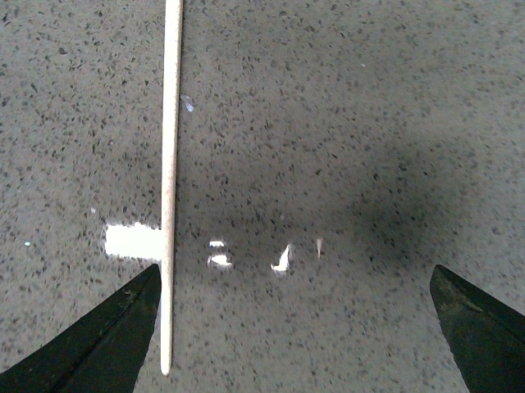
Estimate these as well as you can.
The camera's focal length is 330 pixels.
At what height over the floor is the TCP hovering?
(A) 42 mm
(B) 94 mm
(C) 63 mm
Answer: C
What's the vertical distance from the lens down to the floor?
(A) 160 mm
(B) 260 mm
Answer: A
